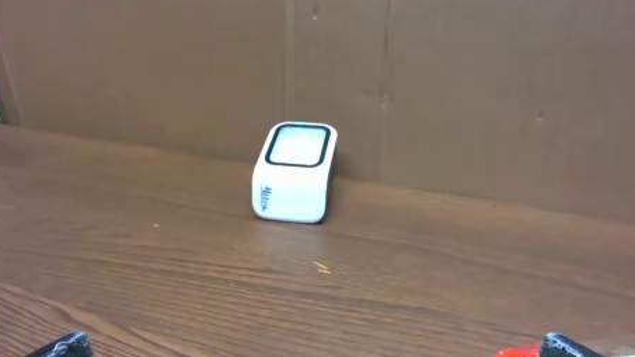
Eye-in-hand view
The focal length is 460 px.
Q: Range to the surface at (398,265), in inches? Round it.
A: 18
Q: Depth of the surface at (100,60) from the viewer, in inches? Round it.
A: 32
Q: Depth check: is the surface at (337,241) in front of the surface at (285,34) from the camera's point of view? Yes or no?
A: Yes
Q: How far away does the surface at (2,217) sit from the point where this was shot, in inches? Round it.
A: 22
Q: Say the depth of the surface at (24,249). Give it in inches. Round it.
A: 19
